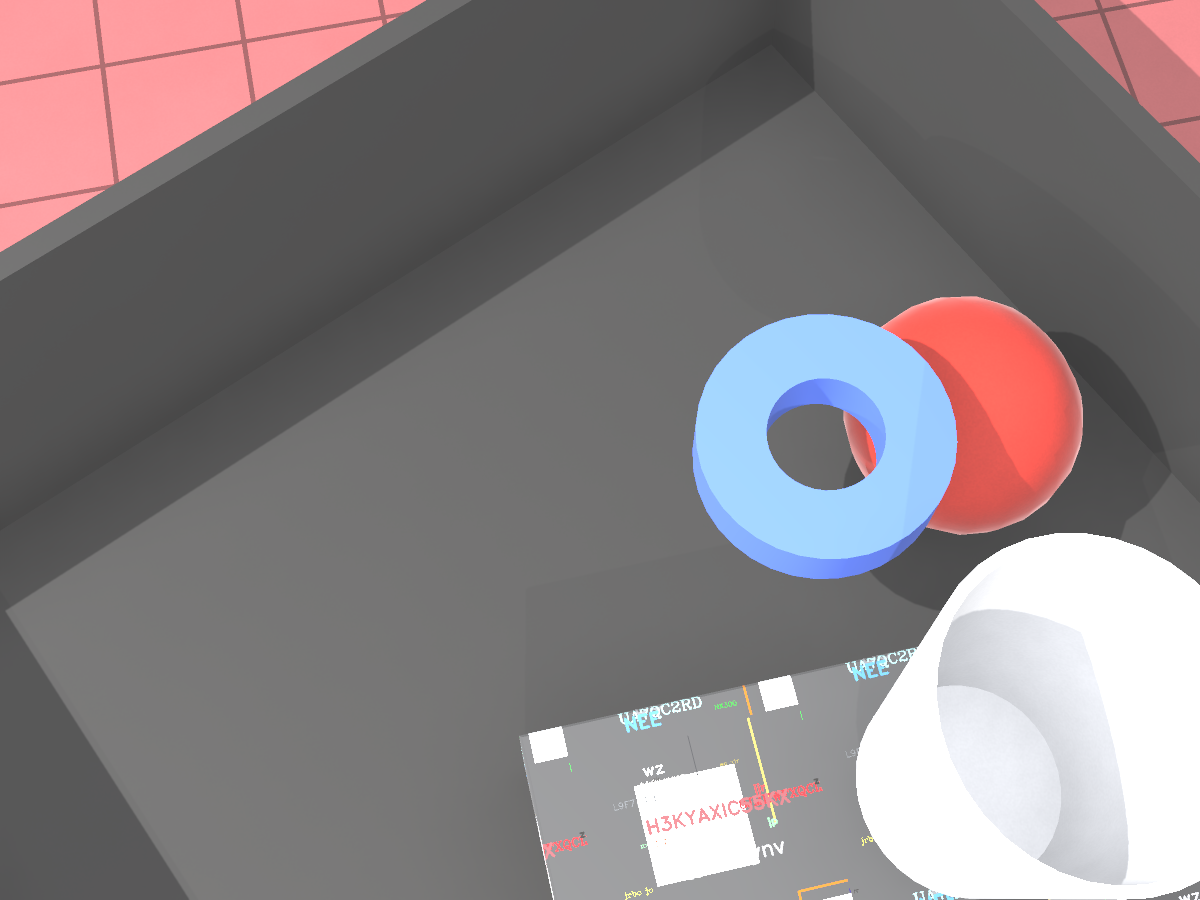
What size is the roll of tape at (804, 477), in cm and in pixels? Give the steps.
Actual size ≈ 7.2 cm
Edge pixels: (762, 563), (880, 328)
Apparent size = √((880 - 762)² + (563 - 328)²) = 263 px
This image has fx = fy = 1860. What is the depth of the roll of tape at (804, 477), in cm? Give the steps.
Depth = focal length × actual size / apparent size = 1860 × 7.2 / 263 = 50.9 cm
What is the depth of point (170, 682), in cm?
55.7
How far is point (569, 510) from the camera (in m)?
0.579
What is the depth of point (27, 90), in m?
0.646
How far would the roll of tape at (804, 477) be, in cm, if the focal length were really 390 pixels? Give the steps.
Depth = focal length × actual size / apparent size = 390 × 7.2 / 263 = 10.7 cm
